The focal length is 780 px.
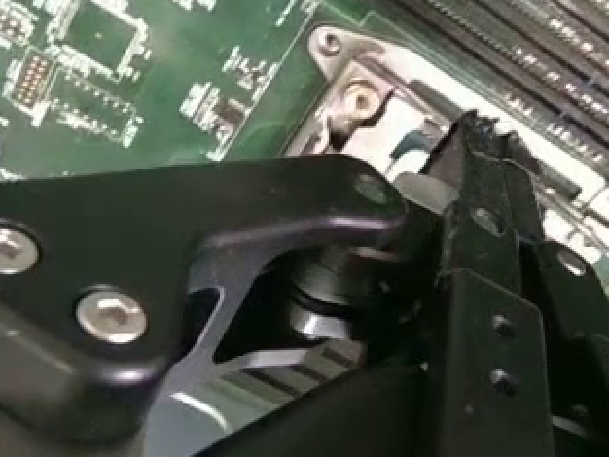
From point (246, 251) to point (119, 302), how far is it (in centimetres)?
2.1

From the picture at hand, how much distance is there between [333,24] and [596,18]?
5.9 centimetres

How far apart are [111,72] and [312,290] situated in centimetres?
10.8

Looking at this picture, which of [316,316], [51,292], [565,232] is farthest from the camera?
[565,232]

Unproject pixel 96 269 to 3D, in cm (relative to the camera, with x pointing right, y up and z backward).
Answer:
(-2.0, -0.4, -7.8)

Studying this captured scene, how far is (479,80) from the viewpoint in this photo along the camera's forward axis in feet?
0.579

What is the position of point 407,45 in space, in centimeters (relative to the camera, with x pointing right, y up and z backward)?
(2.4, 4.2, -17.7)

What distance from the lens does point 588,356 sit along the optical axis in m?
0.094

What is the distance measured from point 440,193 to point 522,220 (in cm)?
1.5

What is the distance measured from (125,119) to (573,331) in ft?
0.442

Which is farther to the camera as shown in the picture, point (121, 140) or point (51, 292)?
point (121, 140)

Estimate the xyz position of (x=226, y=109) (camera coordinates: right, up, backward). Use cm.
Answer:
(-1.8, 2.9, -19.4)

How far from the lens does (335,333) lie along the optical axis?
0.110 m

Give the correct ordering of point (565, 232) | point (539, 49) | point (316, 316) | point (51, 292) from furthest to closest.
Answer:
point (565, 232) > point (539, 49) > point (316, 316) > point (51, 292)

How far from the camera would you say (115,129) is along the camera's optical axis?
8.02 inches

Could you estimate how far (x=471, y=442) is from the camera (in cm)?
7.1

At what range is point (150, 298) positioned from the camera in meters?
0.077

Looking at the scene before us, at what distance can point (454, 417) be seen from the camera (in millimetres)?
73

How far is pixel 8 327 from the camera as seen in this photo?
0.069 metres

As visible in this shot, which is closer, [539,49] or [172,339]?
[172,339]

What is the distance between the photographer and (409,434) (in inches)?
3.07

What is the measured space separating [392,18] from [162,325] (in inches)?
4.66
